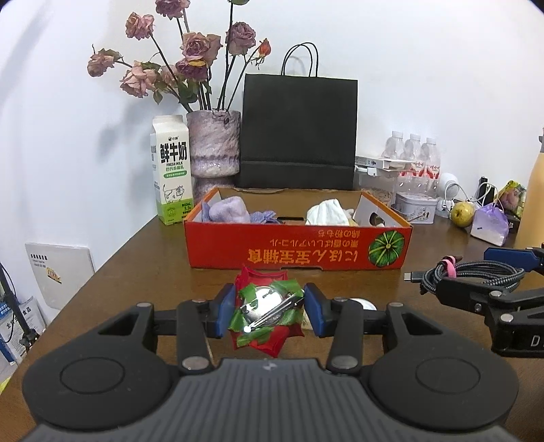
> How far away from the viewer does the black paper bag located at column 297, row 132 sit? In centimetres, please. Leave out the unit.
51.5
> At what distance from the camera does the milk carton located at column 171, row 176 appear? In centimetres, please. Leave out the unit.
48.7
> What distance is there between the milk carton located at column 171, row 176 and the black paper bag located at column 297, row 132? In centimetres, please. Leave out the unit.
27.9
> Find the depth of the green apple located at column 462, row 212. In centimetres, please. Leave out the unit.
51.6
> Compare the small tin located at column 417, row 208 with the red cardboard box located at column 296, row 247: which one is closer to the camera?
red cardboard box
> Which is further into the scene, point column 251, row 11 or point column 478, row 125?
point column 478, row 125
